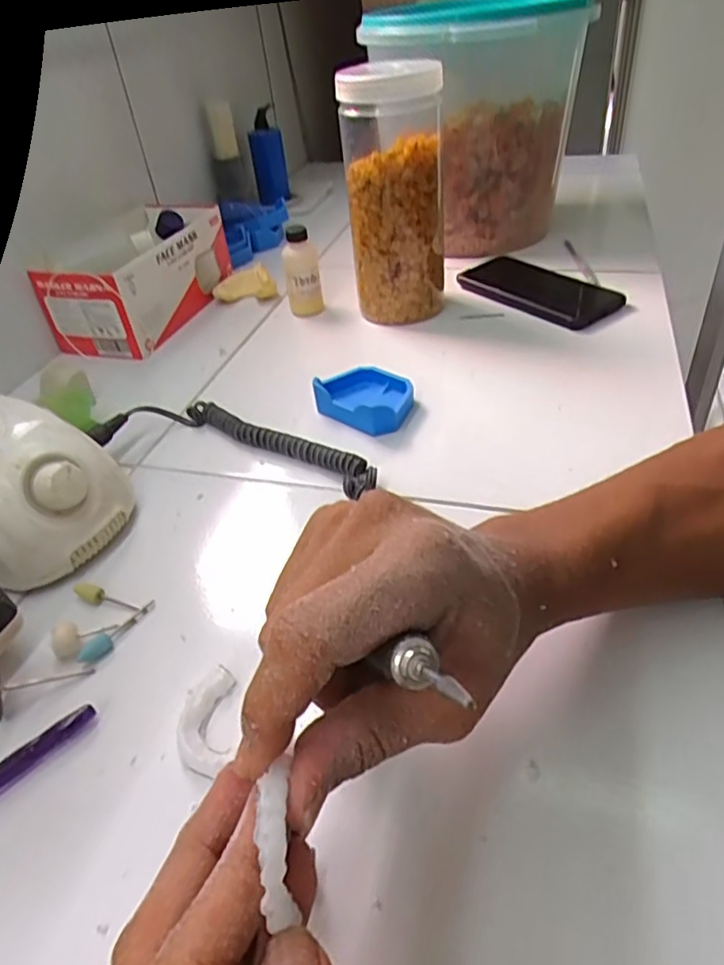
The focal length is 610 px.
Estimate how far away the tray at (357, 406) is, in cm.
49.5
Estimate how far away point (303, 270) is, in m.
0.611
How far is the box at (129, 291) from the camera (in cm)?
65.7
